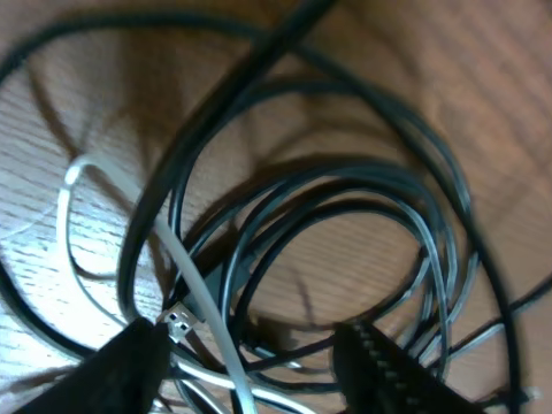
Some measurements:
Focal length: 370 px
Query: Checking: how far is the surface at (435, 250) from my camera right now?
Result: The surface at (435, 250) is at a depth of 7.3in.
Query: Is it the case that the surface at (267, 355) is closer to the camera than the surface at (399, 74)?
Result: no
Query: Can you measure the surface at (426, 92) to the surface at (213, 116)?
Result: Taking depth into account, the surface at (426, 92) and the surface at (213, 116) are 3.5in apart.
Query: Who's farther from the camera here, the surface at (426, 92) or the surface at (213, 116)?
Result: Between the surface at (426, 92) and the surface at (213, 116), the more distant from the lens is the surface at (426, 92).
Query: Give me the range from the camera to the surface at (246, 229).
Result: The range from the camera to the surface at (246, 229) is 5.9in.
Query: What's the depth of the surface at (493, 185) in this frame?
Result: The z-distance from the camera to the surface at (493, 185) is 7.5in.
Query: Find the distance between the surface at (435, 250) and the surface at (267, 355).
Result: Between the surface at (435, 250) and the surface at (267, 355), the distance is 3.8in.
